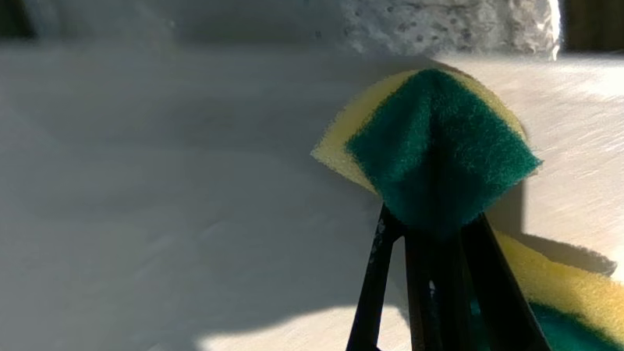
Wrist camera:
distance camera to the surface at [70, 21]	17.3 inches.
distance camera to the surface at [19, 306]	10.7 inches.
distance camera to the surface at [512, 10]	20.9 inches.
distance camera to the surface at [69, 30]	17.3 inches.
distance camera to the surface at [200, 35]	18.4 inches.
